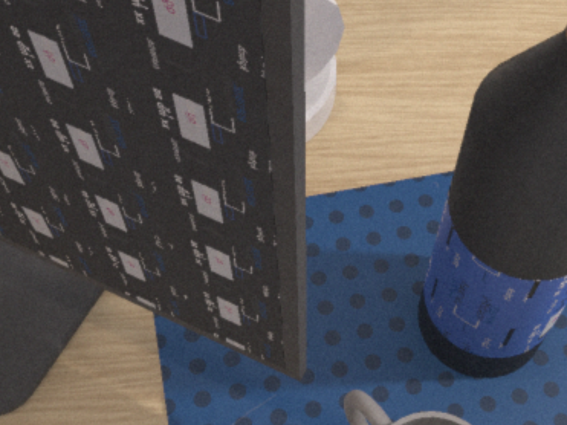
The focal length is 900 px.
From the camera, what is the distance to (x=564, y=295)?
1.585ft

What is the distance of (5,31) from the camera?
0.328 m

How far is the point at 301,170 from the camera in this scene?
31.7cm

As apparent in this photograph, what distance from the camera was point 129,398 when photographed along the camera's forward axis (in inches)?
23.30

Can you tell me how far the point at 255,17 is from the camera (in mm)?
248

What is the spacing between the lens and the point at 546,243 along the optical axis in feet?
1.360

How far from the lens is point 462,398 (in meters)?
0.580

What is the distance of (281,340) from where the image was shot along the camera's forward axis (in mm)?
459
